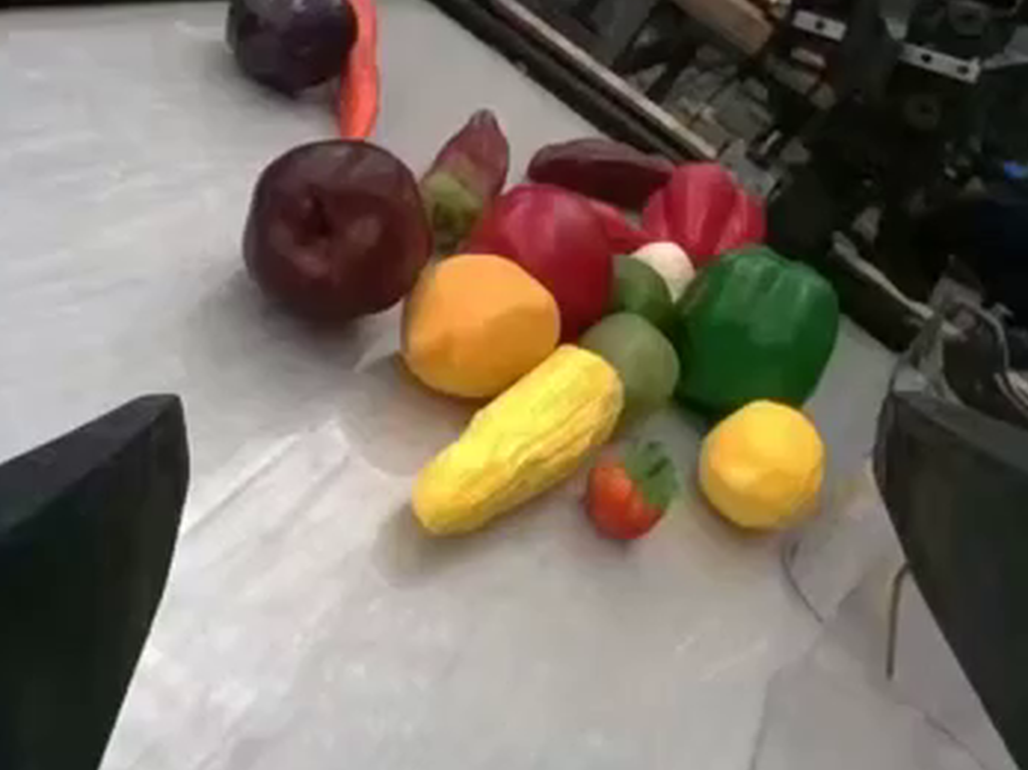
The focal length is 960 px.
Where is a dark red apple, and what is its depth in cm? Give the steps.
Position in the image: (333, 226)
Edge pixels: (243, 253), (421, 209)
Apparent size = sqrt((421 - 243)^2 + (253 - 209)^2) = 183 px
Physical size ≈ 6.5 cm
Depth = focal length * physical size / apparent size = 960 * 6.5 / 183 = 34.1 cm
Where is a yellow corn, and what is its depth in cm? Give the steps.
Position in the image: (531, 433)
Edge pixels: (487, 408), (550, 487)
Apparent size = sqrt((550 - 487)^2 + (487 - 408)^2) = 101 px
Physical size ≈ 3.4 cm
Depth = focal length * physical size / apparent size = 960 * 3.4 / 101 = 32.3 cm
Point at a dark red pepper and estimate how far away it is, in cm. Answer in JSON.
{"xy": [703, 211], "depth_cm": 55.7}
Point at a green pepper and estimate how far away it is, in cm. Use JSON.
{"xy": [762, 321], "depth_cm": 43.5}
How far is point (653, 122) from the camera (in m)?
0.800
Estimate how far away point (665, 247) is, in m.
0.513
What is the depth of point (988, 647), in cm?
8.8
